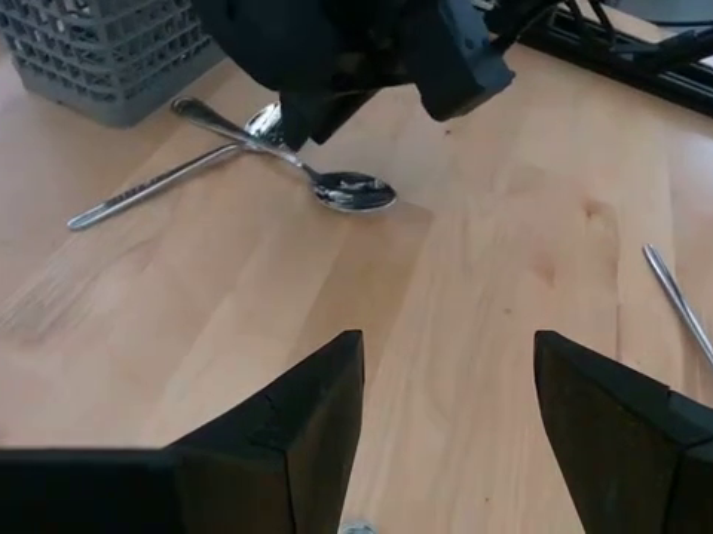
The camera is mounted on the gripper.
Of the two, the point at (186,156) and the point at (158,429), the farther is the point at (186,156).
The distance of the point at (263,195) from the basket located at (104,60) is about 121 mm.
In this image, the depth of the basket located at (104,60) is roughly 307 mm.
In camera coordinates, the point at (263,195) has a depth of 331 mm.
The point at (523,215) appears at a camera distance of 356 mm.
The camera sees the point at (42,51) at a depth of 317 mm.
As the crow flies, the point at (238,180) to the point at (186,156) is 40 mm.
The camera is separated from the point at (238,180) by 335 mm.
